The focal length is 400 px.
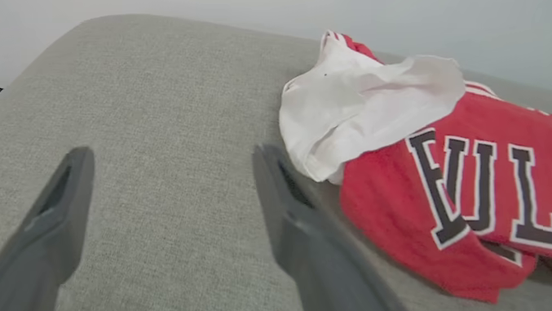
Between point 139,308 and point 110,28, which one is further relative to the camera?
point 110,28

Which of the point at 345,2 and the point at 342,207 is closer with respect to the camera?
the point at 342,207

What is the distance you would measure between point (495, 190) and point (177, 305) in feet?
0.599

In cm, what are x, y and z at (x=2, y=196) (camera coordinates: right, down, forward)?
(-18.0, 3.1, 23.9)

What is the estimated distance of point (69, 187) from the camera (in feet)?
0.258

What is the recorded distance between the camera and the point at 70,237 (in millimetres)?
76

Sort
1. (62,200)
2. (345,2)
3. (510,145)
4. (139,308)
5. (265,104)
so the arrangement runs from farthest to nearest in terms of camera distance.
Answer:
(345,2) > (265,104) > (510,145) > (139,308) > (62,200)

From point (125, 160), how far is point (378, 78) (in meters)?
0.176

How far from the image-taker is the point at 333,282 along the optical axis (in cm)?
7.4

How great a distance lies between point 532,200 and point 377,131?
0.284 feet

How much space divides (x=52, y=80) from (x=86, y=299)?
8.74 inches

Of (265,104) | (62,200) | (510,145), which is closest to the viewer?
(62,200)

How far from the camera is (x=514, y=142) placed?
10.86 inches

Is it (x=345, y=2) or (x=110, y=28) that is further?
(x=345, y=2)

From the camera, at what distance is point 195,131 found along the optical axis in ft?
1.014

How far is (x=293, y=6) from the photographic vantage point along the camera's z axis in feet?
1.864

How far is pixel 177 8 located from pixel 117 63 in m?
0.249

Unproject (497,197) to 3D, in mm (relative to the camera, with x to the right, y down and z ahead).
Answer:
(116, 21, 249)

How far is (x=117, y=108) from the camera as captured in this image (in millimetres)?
317

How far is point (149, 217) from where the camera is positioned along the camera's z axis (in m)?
0.249

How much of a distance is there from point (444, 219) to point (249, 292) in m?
0.108

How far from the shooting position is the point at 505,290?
0.268 meters

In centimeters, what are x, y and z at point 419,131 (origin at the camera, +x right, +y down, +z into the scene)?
(8.1, -1.5, 25.7)
